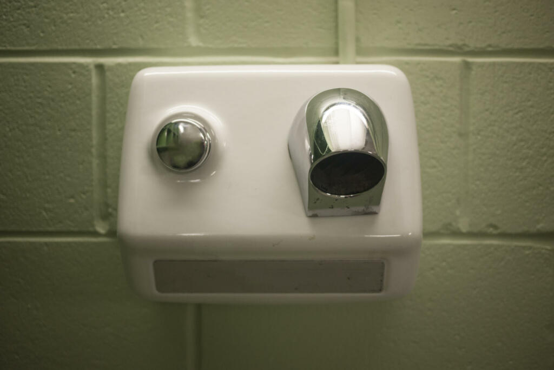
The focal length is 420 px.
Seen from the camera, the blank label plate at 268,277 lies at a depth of 37.9 centimeters.
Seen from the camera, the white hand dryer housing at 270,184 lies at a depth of 37.9 centimeters.
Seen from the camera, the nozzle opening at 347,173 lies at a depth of 34.6 centimeters.
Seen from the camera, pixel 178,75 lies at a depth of 39.8 centimeters.
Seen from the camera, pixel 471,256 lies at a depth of 45.6 centimeters.
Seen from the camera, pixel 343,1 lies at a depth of 45.0 centimeters.
